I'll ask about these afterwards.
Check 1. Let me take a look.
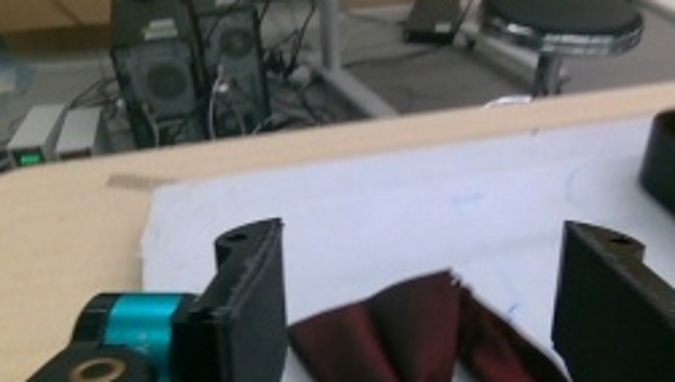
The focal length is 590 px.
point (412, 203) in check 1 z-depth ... 0.8 feet
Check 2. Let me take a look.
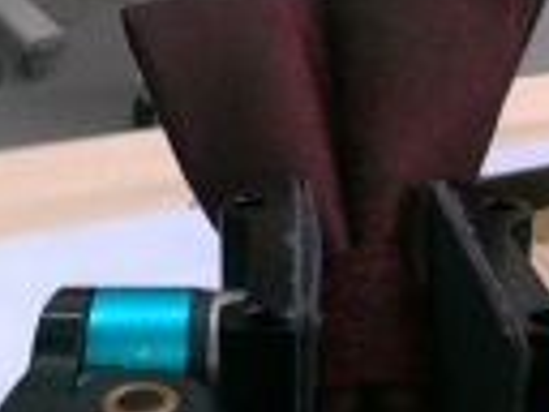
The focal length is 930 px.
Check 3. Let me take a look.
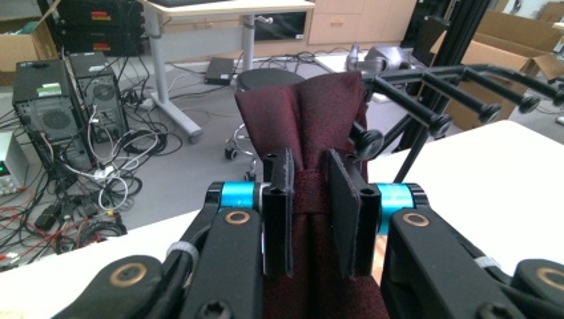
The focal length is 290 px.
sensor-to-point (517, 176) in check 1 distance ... 0.9 feet
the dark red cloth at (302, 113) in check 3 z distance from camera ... 0.4 feet
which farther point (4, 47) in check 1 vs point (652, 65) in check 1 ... Point (4, 47) in check 1
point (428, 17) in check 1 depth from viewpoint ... 7.4 feet
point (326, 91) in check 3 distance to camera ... 0.4 feet
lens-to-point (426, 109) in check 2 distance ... 0.4 feet
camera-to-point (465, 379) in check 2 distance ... 0.3 feet
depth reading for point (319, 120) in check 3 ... 0.4 feet
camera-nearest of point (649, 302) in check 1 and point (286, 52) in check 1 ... Point (649, 302) in check 1
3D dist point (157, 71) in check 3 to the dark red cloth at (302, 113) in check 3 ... 5.4 feet
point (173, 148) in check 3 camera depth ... 4.8 feet
